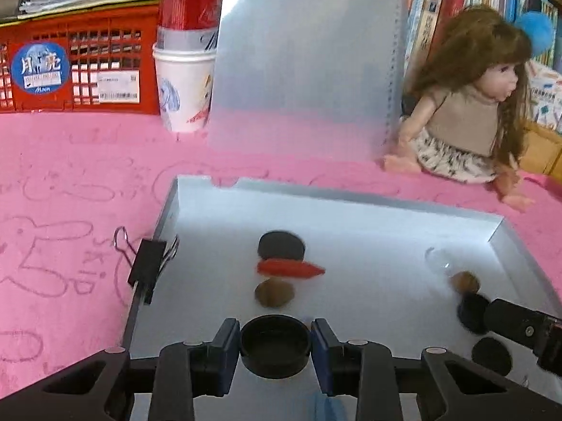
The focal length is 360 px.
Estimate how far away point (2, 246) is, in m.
0.221
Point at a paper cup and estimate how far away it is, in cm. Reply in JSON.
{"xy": [183, 87], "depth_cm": 35.5}
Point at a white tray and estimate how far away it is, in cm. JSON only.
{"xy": [374, 221], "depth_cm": 29.0}
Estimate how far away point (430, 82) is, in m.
0.384
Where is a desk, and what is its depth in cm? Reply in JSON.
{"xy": [39, 208], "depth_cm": 26.0}
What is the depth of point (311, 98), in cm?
38.1
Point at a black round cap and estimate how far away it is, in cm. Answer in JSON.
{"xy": [276, 346], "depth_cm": 15.9}
